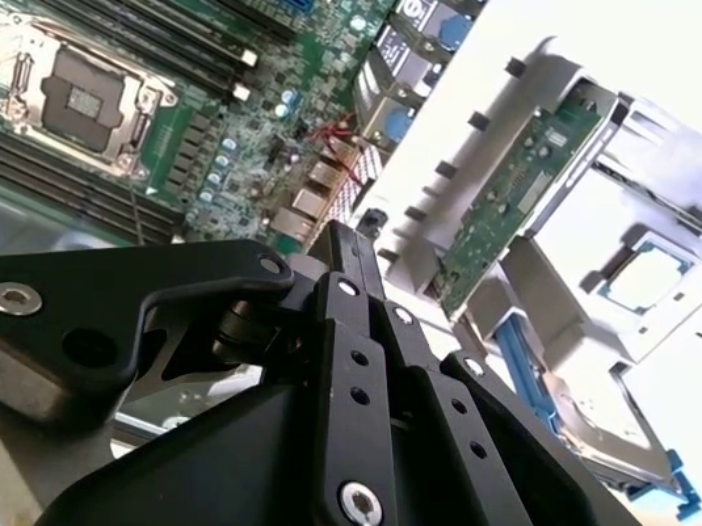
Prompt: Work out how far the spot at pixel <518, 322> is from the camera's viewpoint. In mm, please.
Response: 392 millimetres or so.

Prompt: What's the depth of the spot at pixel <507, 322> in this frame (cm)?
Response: The spot at pixel <507, 322> sits about 39.2 centimetres away.

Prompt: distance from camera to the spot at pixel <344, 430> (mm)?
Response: Close to 71 millimetres.

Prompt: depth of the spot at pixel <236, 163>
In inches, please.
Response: Depth: 13.5 inches.

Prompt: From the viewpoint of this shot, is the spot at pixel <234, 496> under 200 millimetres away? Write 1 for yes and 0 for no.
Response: 1

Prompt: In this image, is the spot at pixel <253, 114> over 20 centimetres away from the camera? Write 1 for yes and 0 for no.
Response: 1

